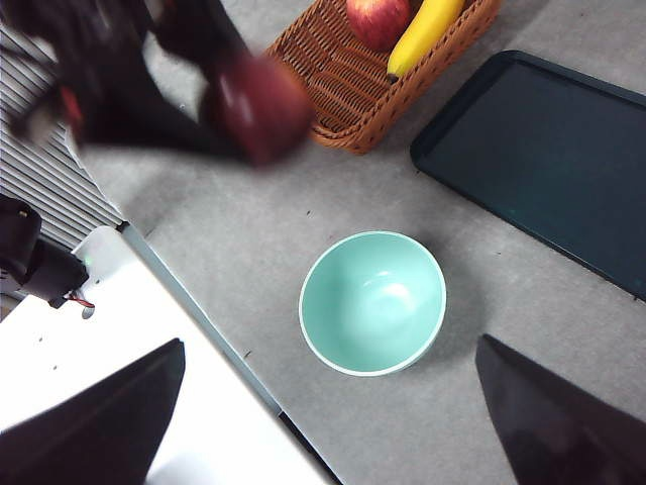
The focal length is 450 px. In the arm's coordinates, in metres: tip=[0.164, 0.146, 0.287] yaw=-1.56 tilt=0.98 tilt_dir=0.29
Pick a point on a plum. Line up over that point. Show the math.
Plum: pixel (260, 106)
Where the gripper would land: (466, 459)
Error right in the picture ≈ -0.051 m
Error up in the picture ≈ 0.145 m
Picture right, in the arm's axes = (cos(yaw), sin(yaw)) = (cos(-1.56), sin(-1.56)) = (0.011, -1.000)
Picture up, in the arm's axes = (-sin(yaw), cos(yaw)) = (1.000, 0.011)
Move = error right × picture right + error up × picture up = -0.051 × (0.011, -1.000) + 0.145 × (1.000, 0.011) = (0.144, 0.053) m
New position = tip + move = (0.164, 0.146) + (0.144, 0.053) = (0.308, 0.199) m
Length of the move = √(0.144² + 0.053²) = 0.153 m
Already lined up (within 0.02 m)? 0.153 ≥ 0.02, so no
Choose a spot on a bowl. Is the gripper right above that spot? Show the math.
Bowl: pixel (372, 301)
Where the gripper would land: (466, 459)
Error right in the picture ≈ -0.061 m
Error up in the picture ≈ 0.129 m
Picture right, in the arm's axes = (cos(yaw), sin(yaw)) = (cos(-1.56), sin(-1.56)) = (0.011, -1.000)
Picture up, in the arm's axes = (-sin(yaw), cos(yaw)) = (1.000, 0.011)
Move = error right × picture right + error up × picture up = -0.061 × (0.011, -1.000) + 0.129 × (1.000, 0.011) = (0.128, 0.062) m
New position = tip + move = (0.164, 0.146) + (0.128, 0.062) = (0.292, 0.208) m
Length of the move = √(0.128² + 0.062²) = 0.142 m
Lined up (within 0.02 m)? 0.142 ≥ 0.02, so no
